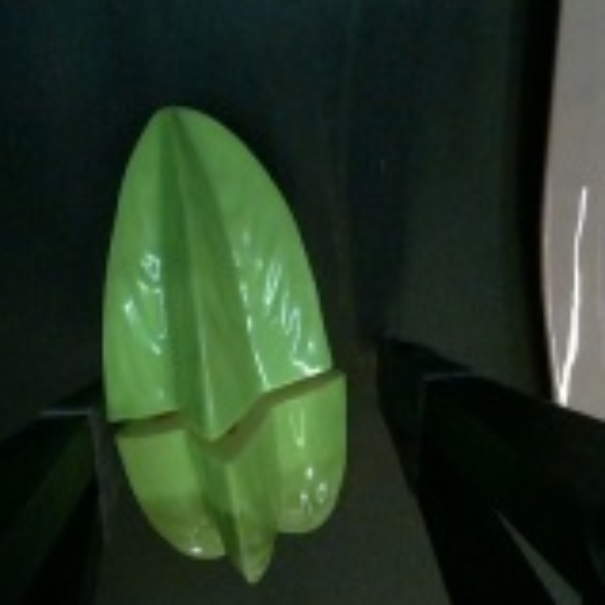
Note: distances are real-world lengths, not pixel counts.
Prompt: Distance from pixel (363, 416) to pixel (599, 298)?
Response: about 6.5 centimetres

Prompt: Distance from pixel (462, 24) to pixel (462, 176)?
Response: about 2.7 centimetres

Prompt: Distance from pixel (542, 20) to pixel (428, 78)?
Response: about 2.5 centimetres

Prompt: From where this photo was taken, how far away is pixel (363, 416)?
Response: about 17.2 centimetres

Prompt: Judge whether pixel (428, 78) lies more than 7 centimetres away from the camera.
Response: yes

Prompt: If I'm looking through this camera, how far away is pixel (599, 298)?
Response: about 15.9 centimetres

